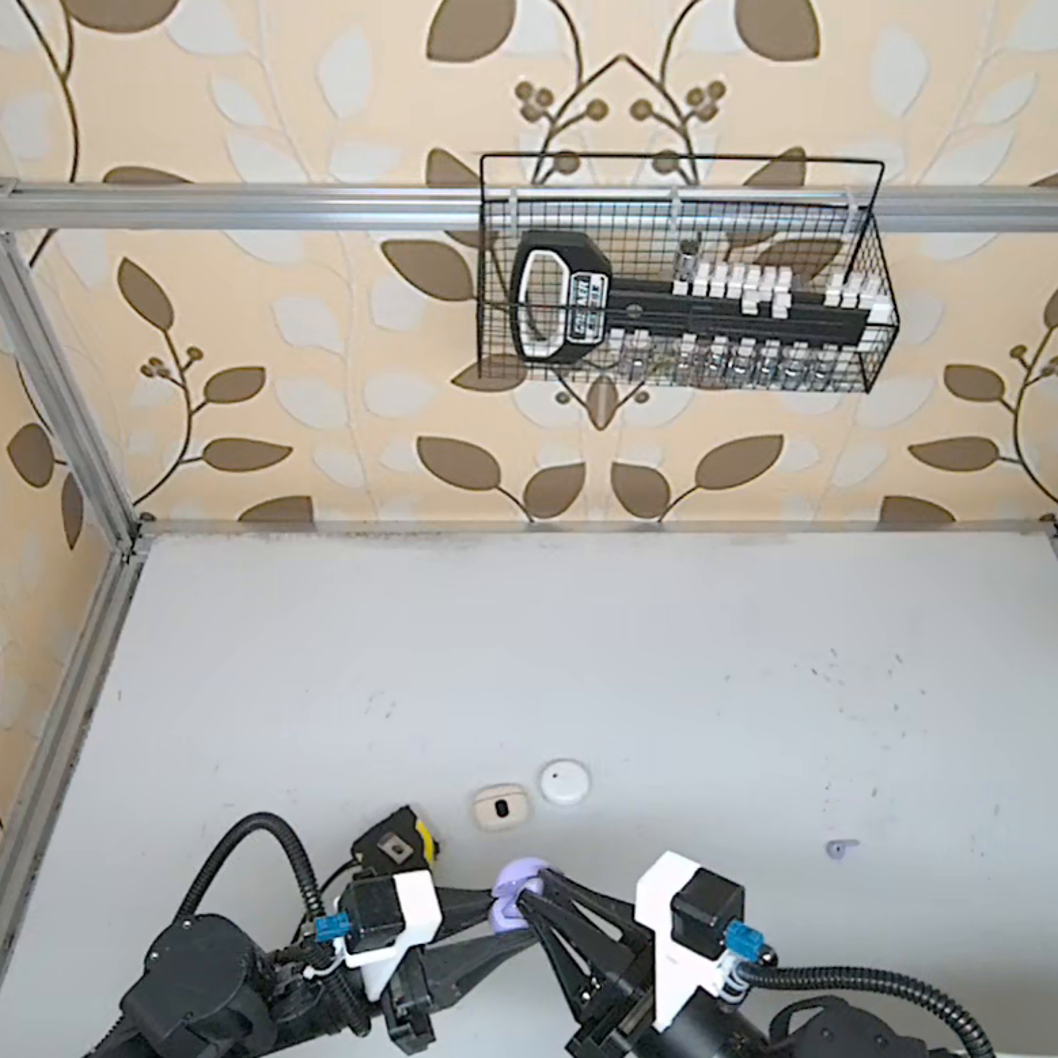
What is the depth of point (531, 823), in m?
0.972
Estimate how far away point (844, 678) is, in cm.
108.8
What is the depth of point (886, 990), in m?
0.427
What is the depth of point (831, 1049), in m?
0.465
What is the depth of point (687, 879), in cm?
49.7
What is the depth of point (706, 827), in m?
0.963
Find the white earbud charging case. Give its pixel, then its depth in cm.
(565, 781), 98.4 cm
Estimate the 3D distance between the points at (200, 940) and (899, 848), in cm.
67.7
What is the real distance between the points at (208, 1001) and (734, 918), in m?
0.269
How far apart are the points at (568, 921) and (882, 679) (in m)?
0.646
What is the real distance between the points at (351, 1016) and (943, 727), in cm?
73.0
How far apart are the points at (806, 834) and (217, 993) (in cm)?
62.6
